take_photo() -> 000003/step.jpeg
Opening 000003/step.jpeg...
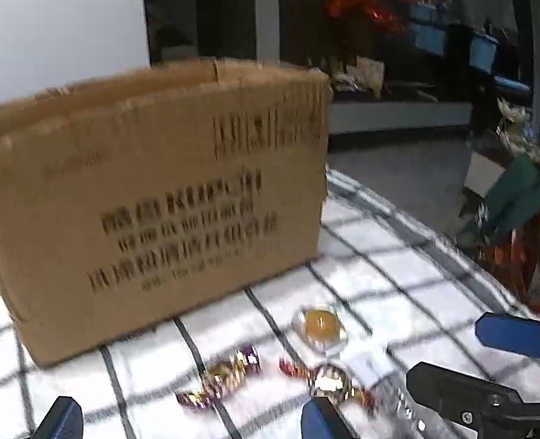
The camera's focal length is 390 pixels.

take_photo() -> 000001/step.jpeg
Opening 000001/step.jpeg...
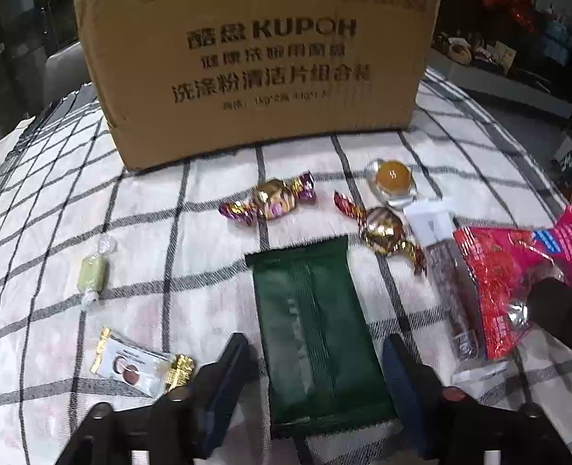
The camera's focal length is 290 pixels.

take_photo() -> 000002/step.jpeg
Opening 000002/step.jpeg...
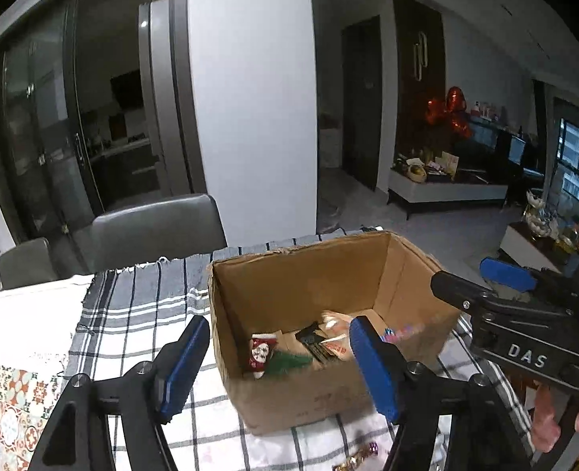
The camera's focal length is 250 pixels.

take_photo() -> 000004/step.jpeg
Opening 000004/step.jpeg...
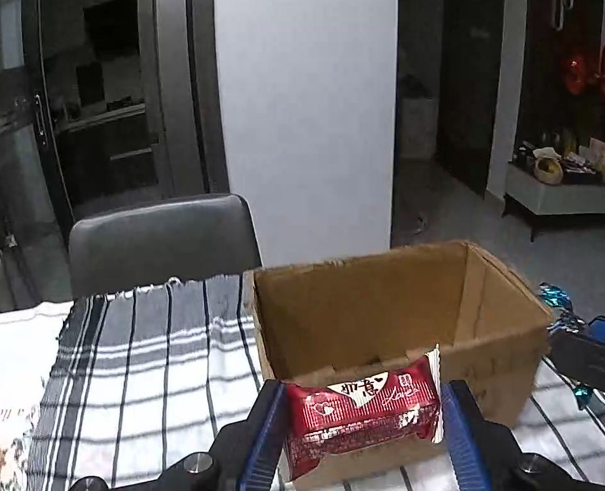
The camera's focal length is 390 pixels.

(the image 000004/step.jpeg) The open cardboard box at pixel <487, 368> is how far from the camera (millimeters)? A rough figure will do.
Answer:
265
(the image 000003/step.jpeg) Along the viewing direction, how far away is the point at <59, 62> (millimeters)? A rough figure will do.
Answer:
1076
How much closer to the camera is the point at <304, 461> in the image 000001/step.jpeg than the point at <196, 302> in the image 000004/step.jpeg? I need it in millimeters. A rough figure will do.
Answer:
501
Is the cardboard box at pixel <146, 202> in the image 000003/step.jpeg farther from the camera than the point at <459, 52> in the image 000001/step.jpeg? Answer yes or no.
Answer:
No
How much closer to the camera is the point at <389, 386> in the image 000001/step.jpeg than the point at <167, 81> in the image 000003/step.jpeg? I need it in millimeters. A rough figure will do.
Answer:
235
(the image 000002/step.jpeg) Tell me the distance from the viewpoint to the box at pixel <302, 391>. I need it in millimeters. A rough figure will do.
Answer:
162
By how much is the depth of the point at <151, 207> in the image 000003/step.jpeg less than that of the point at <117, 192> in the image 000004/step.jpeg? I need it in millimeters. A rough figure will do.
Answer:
2969
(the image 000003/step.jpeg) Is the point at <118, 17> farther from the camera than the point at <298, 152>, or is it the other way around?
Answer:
point at <118, 17>
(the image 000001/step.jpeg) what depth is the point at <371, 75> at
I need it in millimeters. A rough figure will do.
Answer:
180
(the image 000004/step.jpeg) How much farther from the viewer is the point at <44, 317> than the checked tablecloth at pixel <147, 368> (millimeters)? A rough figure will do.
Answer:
119
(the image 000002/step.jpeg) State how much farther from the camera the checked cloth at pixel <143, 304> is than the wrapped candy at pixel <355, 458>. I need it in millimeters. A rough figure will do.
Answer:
221
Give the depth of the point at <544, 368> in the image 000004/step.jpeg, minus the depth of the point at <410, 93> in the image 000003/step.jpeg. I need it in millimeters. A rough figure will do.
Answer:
-2459
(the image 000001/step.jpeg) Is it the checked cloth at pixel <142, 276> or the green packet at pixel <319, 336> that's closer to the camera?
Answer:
green packet
